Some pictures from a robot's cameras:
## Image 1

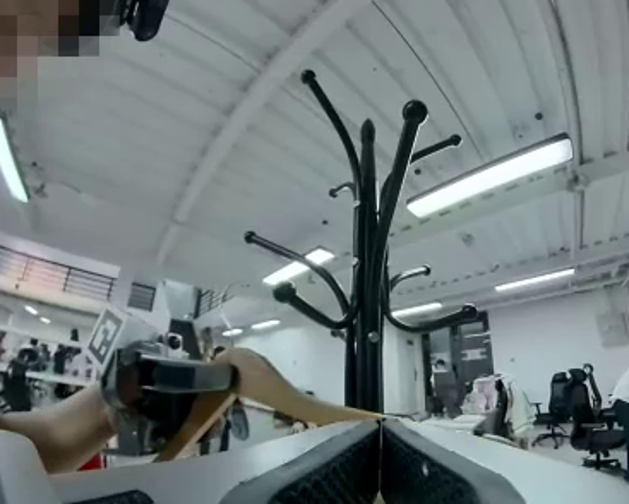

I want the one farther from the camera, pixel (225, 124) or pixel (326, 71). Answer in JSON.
{"value": "pixel (225, 124)"}
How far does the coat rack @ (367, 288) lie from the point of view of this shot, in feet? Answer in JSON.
{"value_ft": 1.0}
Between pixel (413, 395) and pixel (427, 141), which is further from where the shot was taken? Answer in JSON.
{"value": "pixel (413, 395)"}
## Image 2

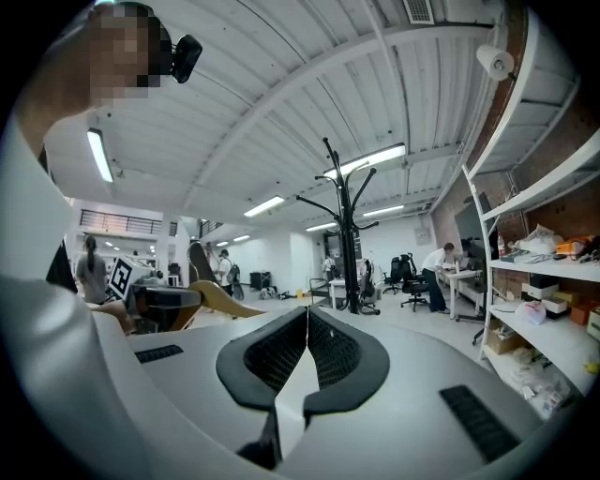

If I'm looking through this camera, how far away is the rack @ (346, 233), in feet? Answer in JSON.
{"value_ft": 1.8}
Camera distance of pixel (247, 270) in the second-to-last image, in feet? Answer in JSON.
{"value_ft": 13.9}
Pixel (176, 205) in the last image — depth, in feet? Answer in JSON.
{"value_ft": 9.6}
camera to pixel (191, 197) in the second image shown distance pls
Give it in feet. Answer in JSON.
{"value_ft": 8.3}
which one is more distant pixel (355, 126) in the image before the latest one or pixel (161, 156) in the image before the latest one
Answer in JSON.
{"value": "pixel (161, 156) in the image before the latest one"}
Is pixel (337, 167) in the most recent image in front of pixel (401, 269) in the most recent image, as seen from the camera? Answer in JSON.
{"value": true}
